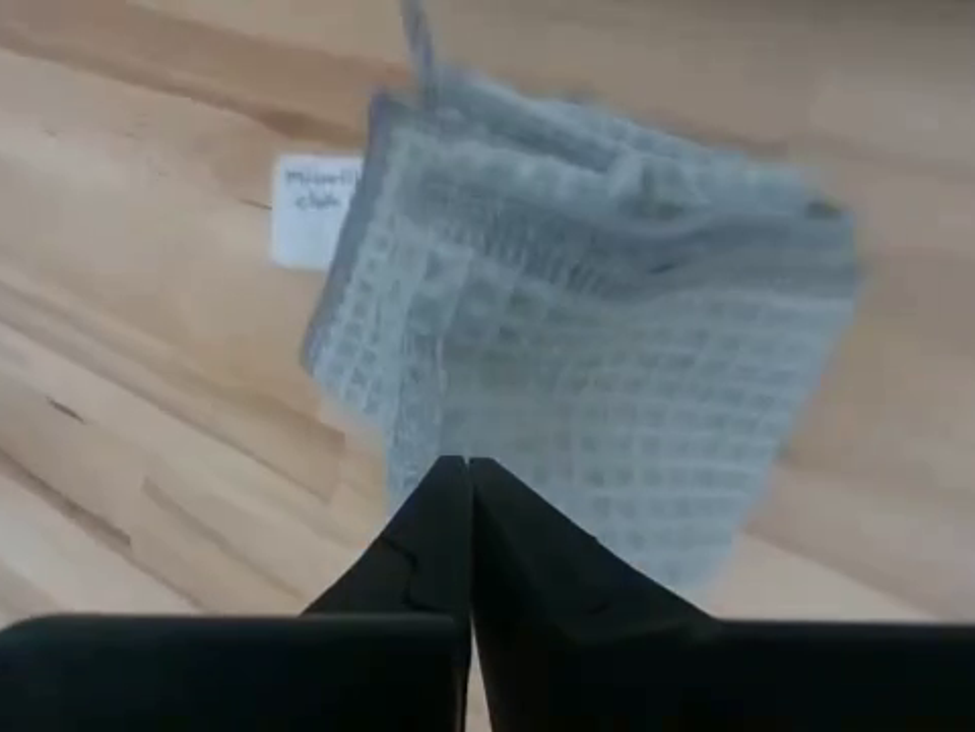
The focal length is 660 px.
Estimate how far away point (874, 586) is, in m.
0.17
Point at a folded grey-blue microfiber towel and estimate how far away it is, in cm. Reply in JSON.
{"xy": [602, 348], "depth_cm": 18.5}
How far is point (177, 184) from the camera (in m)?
0.26
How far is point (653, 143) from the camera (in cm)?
17.9
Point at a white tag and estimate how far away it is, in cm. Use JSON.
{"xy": [313, 208], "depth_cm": 23.1}
